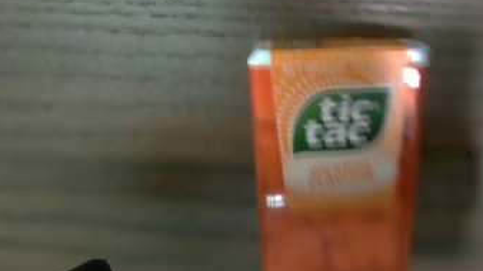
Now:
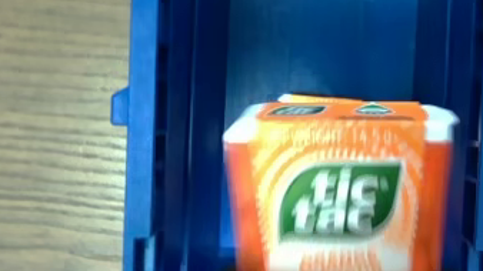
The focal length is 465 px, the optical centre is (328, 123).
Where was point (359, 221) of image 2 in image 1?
moved
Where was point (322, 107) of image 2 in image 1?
moved
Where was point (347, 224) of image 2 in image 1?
moved
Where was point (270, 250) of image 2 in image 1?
moved
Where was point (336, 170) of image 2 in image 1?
moved
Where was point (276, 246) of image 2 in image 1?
moved
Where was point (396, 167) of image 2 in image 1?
moved
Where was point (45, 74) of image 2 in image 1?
out of view
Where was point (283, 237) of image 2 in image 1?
moved
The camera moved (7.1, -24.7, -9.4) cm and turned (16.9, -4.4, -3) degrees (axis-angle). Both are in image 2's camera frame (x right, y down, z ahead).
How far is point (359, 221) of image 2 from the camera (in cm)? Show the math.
Match in image 1: it moved, so can't triangulate
Estimated depth ≈ 7.9 cm
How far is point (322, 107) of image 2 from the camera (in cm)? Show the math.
Match in image 1: it moved, so can't triangulate
Estimated depth ≈ 8.7 cm
